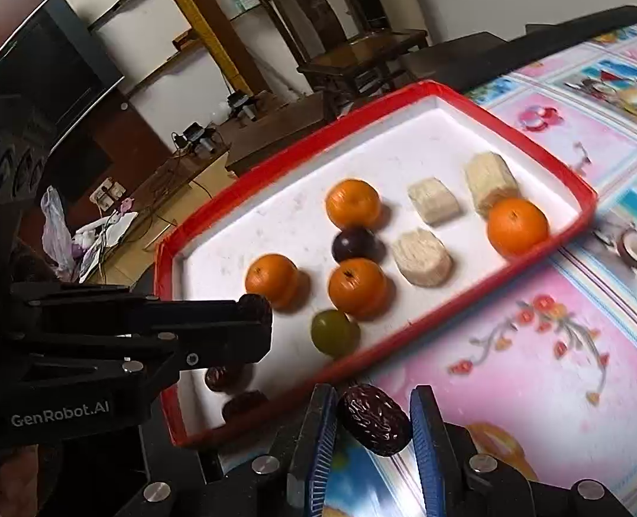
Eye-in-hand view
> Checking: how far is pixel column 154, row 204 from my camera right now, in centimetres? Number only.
165.1
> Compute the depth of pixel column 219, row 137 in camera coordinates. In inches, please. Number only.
68.3
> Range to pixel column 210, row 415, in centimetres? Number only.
22.2
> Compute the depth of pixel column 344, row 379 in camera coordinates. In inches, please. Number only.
7.8
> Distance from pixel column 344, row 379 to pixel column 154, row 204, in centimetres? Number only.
170.5
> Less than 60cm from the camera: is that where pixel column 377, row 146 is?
yes
